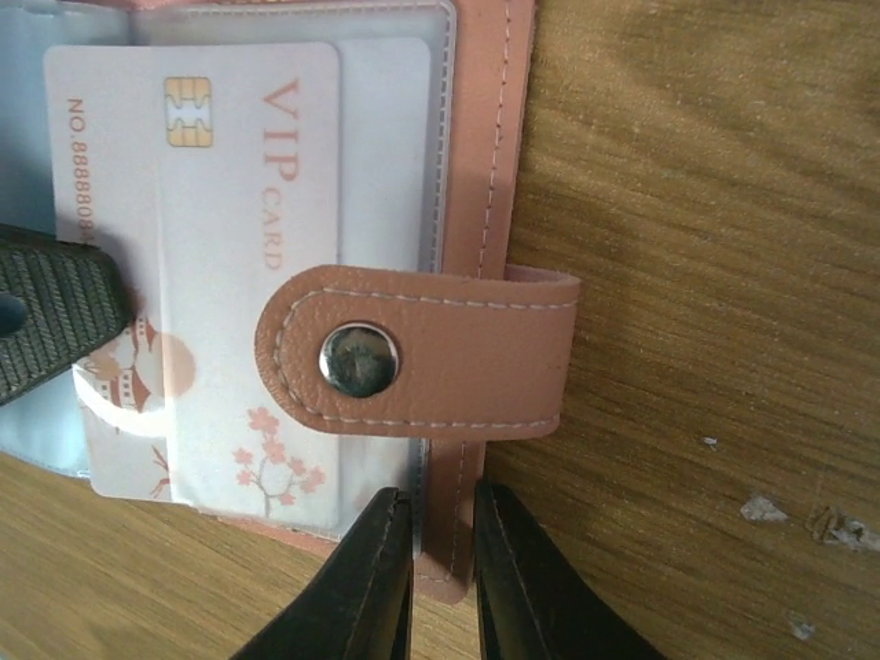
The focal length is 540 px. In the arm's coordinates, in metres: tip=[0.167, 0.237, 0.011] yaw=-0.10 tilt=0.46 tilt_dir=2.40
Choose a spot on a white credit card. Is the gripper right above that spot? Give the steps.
White credit card: at (197, 151)
Spot straight below the gripper: (444, 517)
Gap right in the picture: about -0.041 m
Gap up in the picture: about 0.064 m
Picture right, in the arm's axes = (cos(yaw), sin(yaw)) = (cos(-0.10), sin(-0.10)) = (0.995, -0.100)
Picture up, in the arm's axes = (-sin(yaw), cos(yaw)) = (0.100, 0.995)
Move = gap right * picture right + gap up * picture up = -0.041 * (0.995, -0.100) + 0.064 * (0.100, 0.995) = (-0.034, 0.068) m
Goal = tip + move = (0.167, 0.237) + (-0.034, 0.068) = (0.133, 0.305) m
Length of the move = sqrt((-0.034)^2 + 0.068^2) = 0.076 m
Lined up (within 0.02 m)? 0.076 >= 0.02, so no
